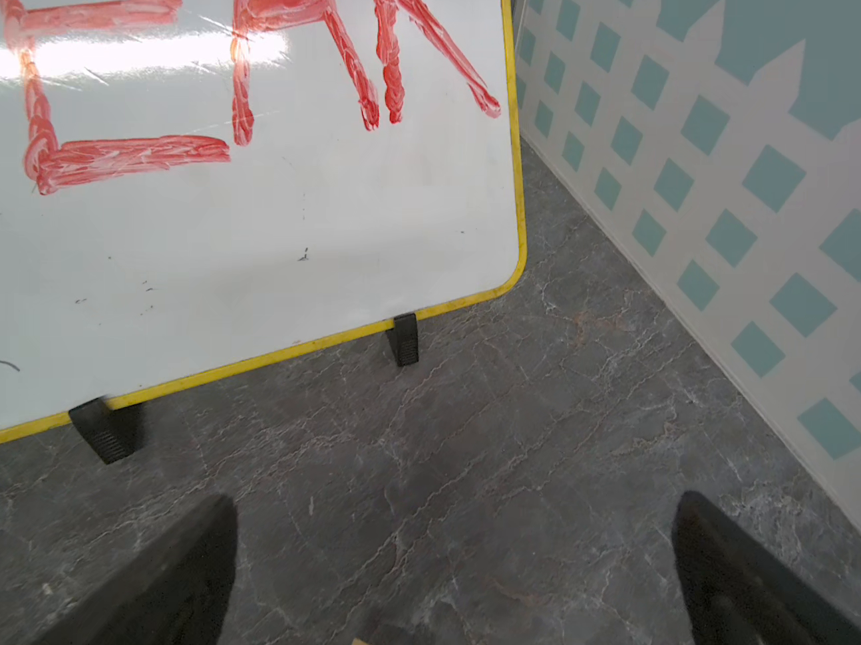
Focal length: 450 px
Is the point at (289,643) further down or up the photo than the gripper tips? Down
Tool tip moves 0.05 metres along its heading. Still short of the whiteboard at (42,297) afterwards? Yes
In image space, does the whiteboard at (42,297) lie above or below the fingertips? Above
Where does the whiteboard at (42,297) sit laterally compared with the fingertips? 0.186 metres left
